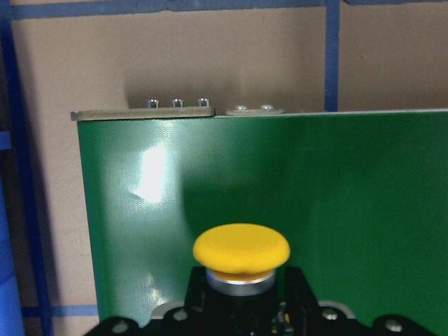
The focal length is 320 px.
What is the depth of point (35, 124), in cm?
25.0
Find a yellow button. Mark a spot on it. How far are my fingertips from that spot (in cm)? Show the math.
Where the fingertips would meet: pixel (251, 285), depth ~ 16.0 cm
Yellow button: pixel (239, 248), depth ~ 13.0 cm
Ahead = object depth - fingertip depth = 13.0 - 16.0 = -3.0 cm
Right of the fingertips ~ -0.7 cm
Down from the fingertips ~ -2.6 cm
Total distance = sqrt(ahead**2 + right**2 + down**2) = sqrt((-3.0)**2 + (-0.7)**2 + (-2.6)**2) = 4.0 cm
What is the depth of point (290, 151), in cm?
18.4
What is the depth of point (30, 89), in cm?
24.6
